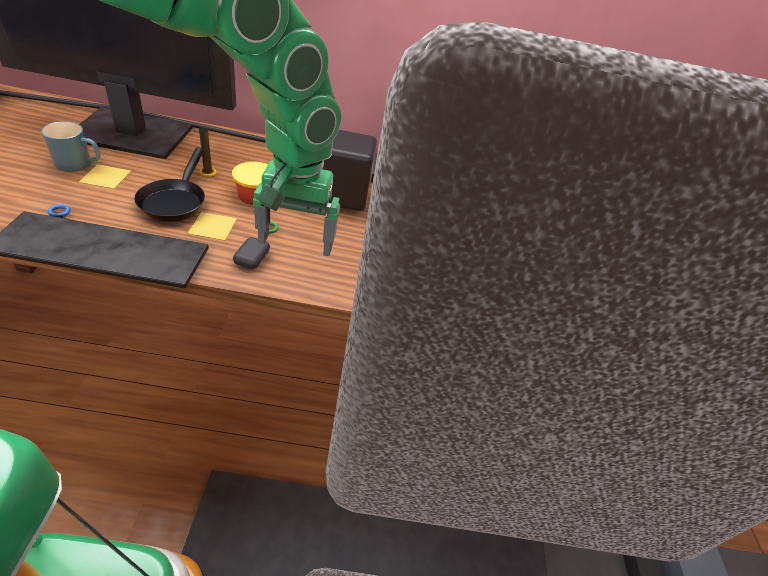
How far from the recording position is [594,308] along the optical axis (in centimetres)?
33.2

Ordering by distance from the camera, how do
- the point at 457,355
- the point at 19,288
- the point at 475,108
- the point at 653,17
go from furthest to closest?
the point at 19,288 → the point at 653,17 → the point at 457,355 → the point at 475,108

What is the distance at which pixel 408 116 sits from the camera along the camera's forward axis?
26.4cm

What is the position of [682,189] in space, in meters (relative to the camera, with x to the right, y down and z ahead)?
(0.166, -0.055, 0.264)

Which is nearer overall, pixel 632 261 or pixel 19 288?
pixel 632 261

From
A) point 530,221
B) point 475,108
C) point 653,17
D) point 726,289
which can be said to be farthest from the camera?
point 653,17

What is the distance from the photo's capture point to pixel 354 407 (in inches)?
18.17

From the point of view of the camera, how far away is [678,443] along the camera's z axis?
43.7 centimetres

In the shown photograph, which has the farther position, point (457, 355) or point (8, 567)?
point (8, 567)

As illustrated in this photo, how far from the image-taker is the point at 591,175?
0.264m

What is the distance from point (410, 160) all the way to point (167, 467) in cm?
153.4

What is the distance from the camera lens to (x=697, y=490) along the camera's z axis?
49.3 centimetres

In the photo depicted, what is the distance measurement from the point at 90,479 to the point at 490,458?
1.423m

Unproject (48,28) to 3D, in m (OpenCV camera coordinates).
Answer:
(-0.840, -0.649, 1.192)

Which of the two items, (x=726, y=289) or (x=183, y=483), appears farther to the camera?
(x=183, y=483)

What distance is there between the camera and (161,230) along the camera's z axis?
3.682ft

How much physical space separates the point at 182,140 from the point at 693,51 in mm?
1617

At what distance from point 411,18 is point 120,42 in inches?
33.56

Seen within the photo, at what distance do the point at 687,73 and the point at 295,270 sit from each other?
3.020 feet

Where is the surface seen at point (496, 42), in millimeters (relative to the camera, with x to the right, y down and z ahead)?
(59, -128, 248)

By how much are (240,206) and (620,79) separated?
111.0 cm

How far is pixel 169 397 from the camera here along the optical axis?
165.9 cm

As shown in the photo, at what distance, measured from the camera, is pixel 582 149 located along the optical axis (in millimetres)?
255
